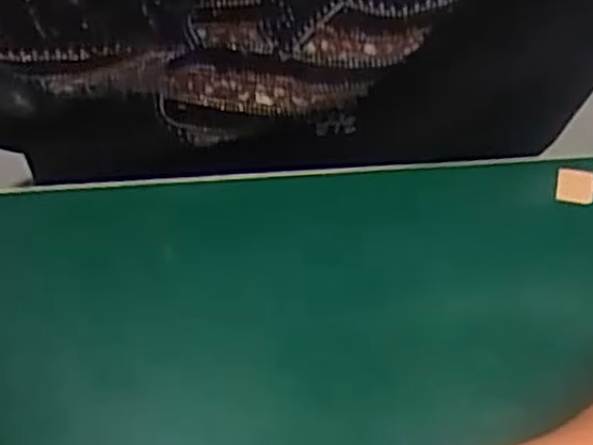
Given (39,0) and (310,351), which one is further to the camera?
(310,351)

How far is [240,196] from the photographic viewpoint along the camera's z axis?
34.3 centimetres

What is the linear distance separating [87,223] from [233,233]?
60mm

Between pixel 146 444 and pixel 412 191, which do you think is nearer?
pixel 146 444

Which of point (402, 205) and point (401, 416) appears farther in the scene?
point (402, 205)

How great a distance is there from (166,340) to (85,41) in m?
0.119

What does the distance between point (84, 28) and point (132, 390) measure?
0.445 ft

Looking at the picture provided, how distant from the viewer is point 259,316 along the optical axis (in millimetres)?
321

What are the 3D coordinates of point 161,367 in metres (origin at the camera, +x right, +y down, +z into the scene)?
(-0.051, 0.056, 0.315)

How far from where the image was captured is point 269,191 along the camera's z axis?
344 millimetres

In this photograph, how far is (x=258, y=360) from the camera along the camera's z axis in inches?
12.32

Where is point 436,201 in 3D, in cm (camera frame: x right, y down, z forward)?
(6.1, -0.9, 33.9)

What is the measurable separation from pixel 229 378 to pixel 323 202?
0.275ft

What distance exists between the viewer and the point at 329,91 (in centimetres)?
29.4

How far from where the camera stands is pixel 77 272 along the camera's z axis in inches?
13.14

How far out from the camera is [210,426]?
303 millimetres

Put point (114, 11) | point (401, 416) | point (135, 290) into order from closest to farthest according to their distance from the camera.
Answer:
1. point (114, 11)
2. point (401, 416)
3. point (135, 290)

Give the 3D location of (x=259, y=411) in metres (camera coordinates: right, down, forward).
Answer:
(-0.013, 0.071, 0.303)

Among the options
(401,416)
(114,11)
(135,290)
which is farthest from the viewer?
(135,290)

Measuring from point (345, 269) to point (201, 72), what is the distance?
0.097 m

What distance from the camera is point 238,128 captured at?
1.057 ft

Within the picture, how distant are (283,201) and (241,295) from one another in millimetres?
44

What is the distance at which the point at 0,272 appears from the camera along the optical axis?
339 mm
